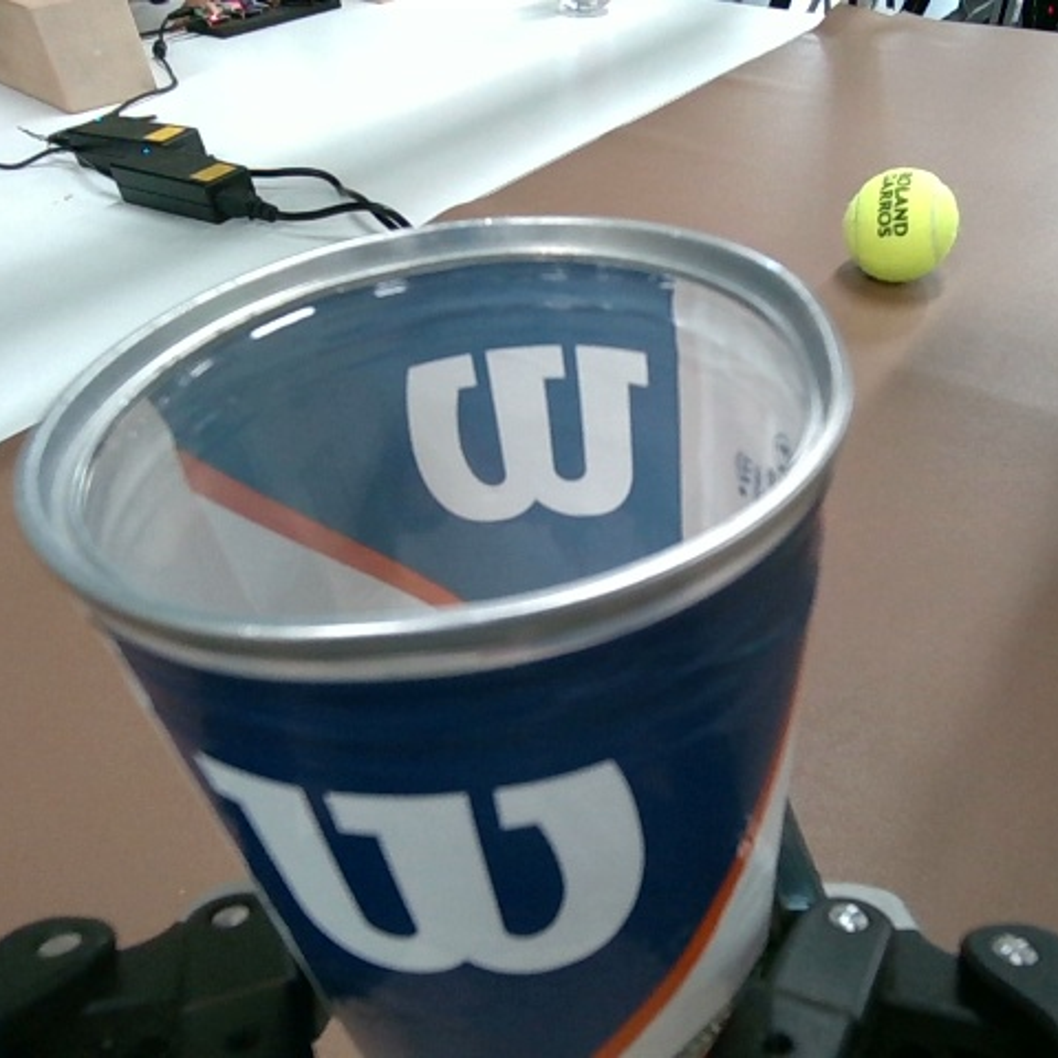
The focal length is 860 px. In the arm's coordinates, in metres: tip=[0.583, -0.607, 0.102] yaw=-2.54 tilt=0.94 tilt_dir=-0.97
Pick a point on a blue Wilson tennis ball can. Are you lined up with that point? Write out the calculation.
Blue Wilson tennis ball can: at (433, 519)
Going straight down, the gripper lands at: (587, 1039)
Offset right in the image ≈ -0.019 m
Offset up in the image ≈ 0.029 m
Image right, in the arm's axes = (cos(yaw), sin(yaw)) = (cos(-2.54), sin(-2.54)) = (-0.824, -0.566)
Image up, in the arm's axes = (-sin(yaw), cos(yaw)) = (0.566, -0.824)
Move = offset right × image right + offset up × image up = -0.019 × (-0.824, -0.566) + 0.029 × (0.566, -0.824) = (0.032, -0.013) m
Target = tip + move = (0.583, -0.607) + (0.032, -0.013) = (0.615, -0.620) m
Length of the move = √(0.032² + (-0.013)²) = 0.035 m
Lined up (within 0.02 m)? 0.035 ≥ 0.02, so no
